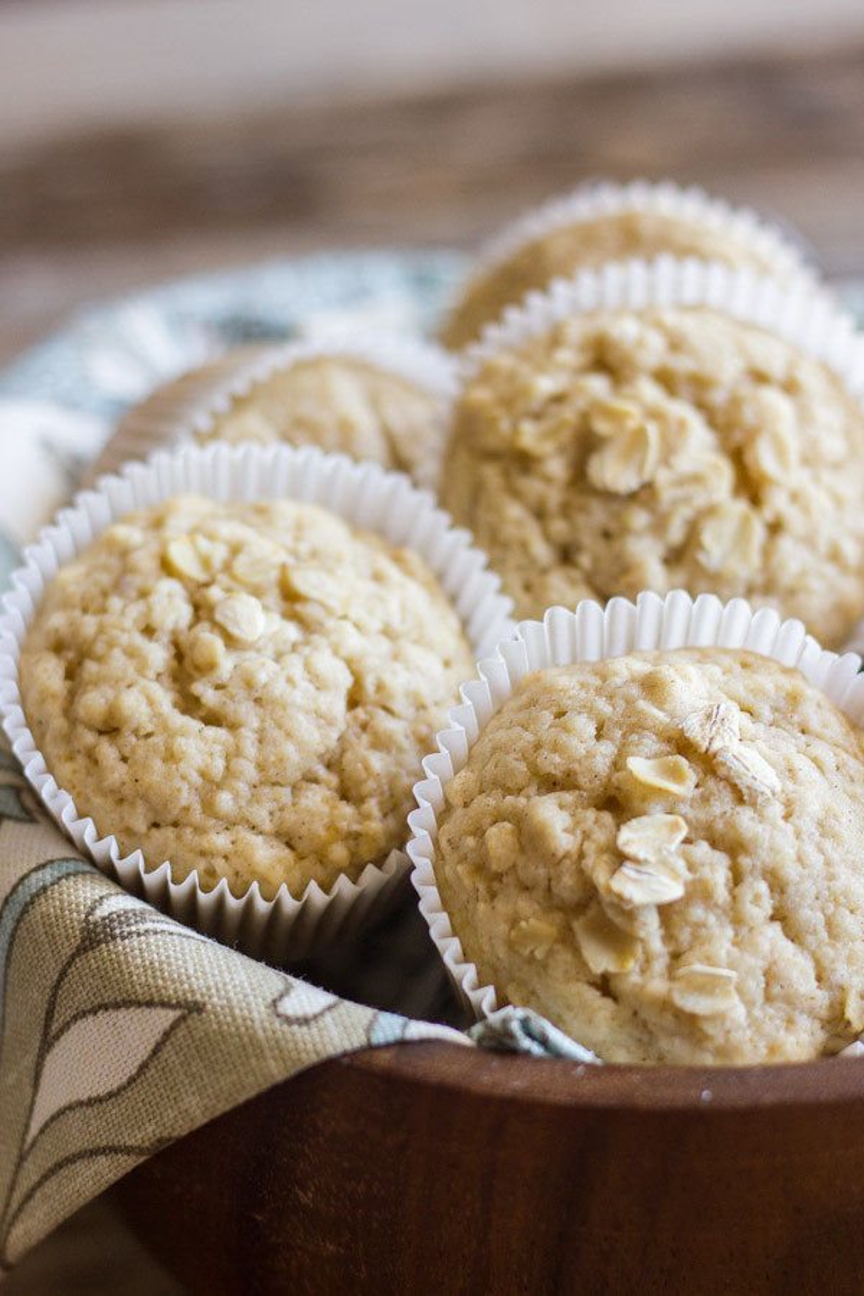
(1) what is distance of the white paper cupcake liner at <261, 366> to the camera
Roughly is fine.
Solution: 14 in.
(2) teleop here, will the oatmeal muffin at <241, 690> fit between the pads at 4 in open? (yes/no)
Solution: Yes.
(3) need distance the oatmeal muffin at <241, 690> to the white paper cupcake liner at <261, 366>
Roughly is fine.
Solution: 4 in.
